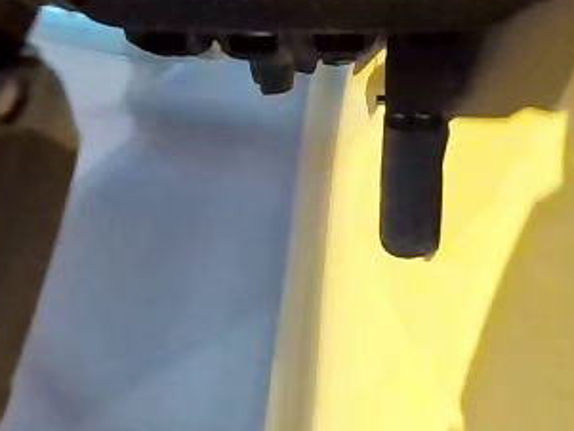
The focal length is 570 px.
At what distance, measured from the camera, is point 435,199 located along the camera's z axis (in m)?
0.107

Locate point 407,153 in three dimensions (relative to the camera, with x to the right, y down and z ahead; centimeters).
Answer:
(2.2, -1.1, 10.9)

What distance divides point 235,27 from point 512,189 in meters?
0.072

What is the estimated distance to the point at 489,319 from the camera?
5.47 inches

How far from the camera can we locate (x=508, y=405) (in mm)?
142

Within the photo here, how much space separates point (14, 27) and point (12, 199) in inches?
0.59

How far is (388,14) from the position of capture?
0.066 m

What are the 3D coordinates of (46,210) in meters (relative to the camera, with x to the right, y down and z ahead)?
(-0.025, 0.000, 0.059)

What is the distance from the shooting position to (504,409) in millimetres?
145

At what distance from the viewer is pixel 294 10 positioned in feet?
0.218

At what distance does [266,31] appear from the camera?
73 mm

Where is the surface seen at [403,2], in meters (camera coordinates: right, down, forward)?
(0.013, -0.024, 0.063)

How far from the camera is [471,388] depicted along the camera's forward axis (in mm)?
157

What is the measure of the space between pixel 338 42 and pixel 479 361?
0.094 m

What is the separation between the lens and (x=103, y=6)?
5.7cm
